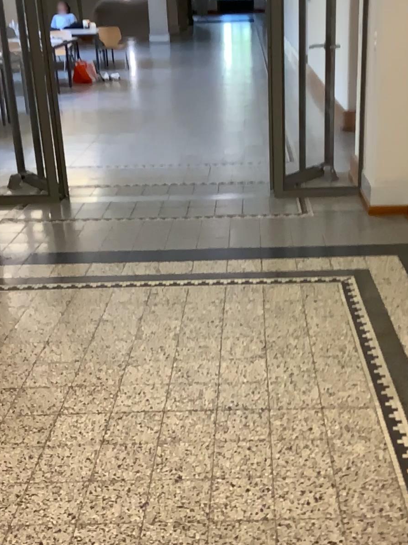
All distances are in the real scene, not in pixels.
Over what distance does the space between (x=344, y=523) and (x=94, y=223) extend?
320cm

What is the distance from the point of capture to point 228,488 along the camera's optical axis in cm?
240

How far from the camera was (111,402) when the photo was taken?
2.92m

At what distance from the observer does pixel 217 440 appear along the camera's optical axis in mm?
2653

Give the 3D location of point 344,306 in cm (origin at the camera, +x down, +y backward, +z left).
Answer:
(17, -366, -71)

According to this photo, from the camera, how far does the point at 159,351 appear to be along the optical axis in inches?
130

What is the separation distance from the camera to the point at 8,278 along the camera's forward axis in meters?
4.19

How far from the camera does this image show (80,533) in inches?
88.5

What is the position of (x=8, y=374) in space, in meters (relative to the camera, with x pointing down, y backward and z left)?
(0.43, -3.16, 0.82)

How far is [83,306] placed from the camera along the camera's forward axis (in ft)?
12.5

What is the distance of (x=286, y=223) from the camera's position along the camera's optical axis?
487 centimetres

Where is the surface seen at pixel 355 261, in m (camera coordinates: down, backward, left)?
(-0.06, -4.23, -0.88)

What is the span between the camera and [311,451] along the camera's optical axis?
8.40ft
